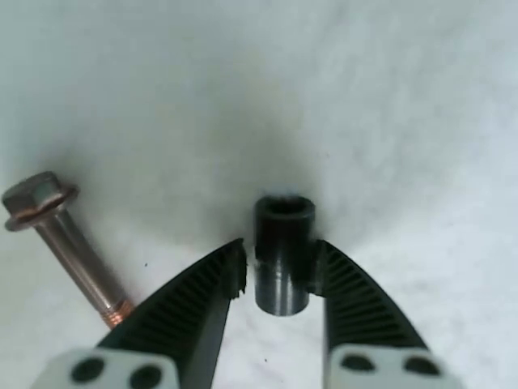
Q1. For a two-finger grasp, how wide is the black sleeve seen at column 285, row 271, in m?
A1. 0.016 m.

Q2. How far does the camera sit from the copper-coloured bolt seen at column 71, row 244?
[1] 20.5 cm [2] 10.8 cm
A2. 2

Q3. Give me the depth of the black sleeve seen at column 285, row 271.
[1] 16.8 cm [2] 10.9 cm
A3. 2

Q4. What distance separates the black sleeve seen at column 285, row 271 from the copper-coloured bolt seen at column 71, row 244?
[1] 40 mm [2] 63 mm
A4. 2

